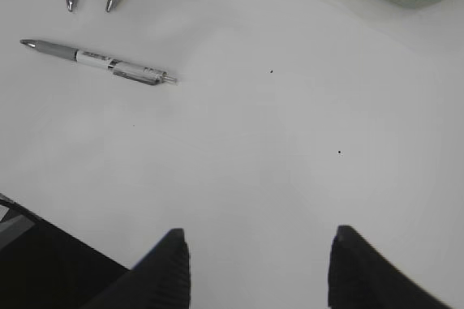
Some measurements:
How far should the end effector advance along its axis to be level with the grey pen located at (139, 73) in inches? 11.3 inches
does the gripper need to shift right to line up with the grey pen located at (139, 73)
(yes/no) No
